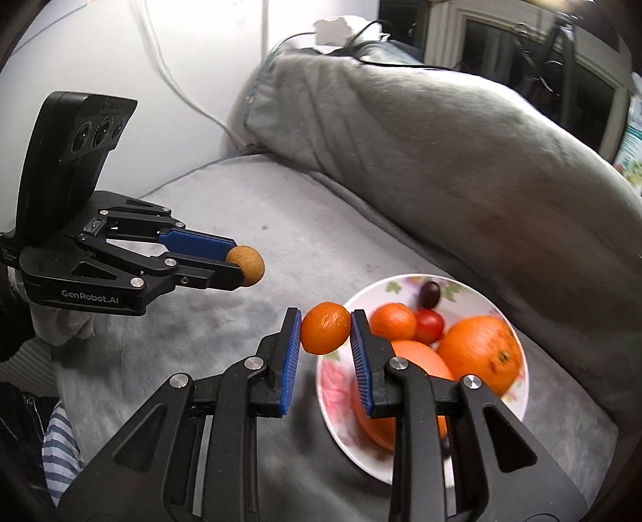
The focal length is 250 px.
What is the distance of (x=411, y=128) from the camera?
20.5 cm

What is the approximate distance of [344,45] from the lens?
0.249 meters

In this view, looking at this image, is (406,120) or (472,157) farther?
(406,120)

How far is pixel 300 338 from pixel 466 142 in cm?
19.8

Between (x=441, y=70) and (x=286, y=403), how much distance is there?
0.297 m

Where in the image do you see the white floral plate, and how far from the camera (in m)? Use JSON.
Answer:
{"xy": [336, 382], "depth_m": 0.149}

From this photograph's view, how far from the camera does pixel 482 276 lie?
0.719 feet

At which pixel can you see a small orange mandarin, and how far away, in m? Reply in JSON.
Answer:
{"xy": [325, 327], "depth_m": 0.112}

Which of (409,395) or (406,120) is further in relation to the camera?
(406,120)

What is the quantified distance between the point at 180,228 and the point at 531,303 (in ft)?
1.055

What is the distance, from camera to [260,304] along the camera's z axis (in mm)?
217

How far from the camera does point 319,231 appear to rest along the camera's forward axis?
28.9 cm

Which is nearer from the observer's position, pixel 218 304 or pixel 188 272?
pixel 188 272

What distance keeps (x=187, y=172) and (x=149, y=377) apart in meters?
0.366

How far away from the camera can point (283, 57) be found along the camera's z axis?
1.026 ft

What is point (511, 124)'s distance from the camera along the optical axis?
134 millimetres

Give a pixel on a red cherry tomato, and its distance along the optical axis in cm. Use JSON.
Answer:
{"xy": [429, 324], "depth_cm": 17.4}

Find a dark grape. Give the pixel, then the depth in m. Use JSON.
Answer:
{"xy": [431, 294], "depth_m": 0.186}

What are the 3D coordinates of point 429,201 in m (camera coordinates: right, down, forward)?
(0.108, -0.052, 0.231)

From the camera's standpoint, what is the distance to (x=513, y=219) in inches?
6.45

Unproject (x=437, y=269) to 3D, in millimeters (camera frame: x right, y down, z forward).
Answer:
(129, 18, 257)
